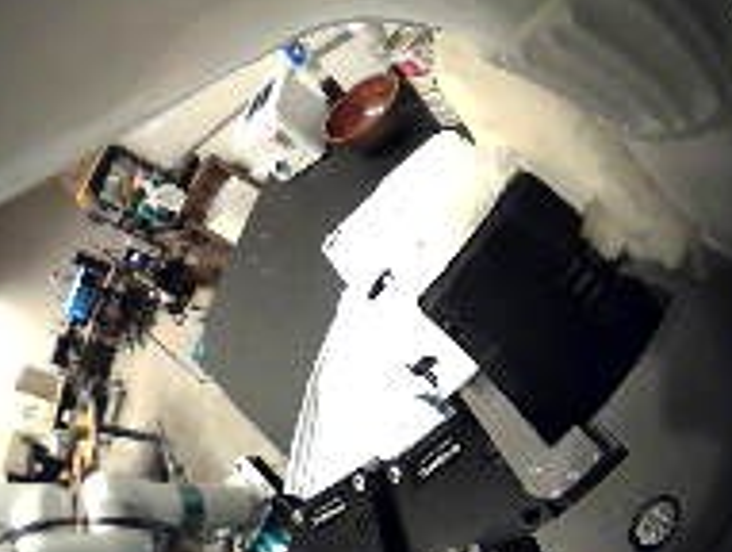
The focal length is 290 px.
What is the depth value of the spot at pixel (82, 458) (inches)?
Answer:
I'd estimate 44.7 in.
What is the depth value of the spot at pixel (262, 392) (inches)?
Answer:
I'd estimate 19.8 in.
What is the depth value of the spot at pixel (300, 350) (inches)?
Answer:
I'd estimate 19.4 in.
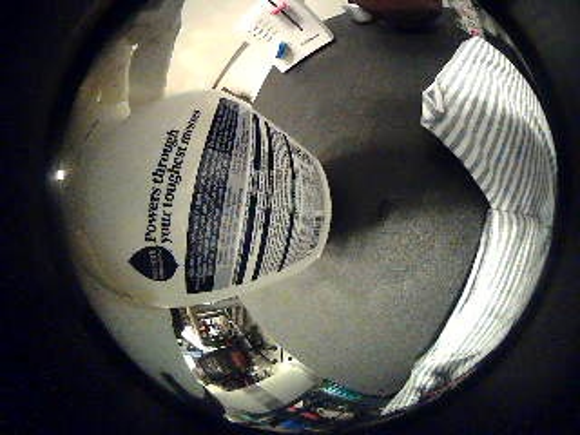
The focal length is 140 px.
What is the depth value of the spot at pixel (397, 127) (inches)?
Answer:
I'd estimate 4.6 in.
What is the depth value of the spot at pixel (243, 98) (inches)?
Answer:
I'd estimate 38.0 in.
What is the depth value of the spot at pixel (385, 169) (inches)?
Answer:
I'd estimate 4.7 in.
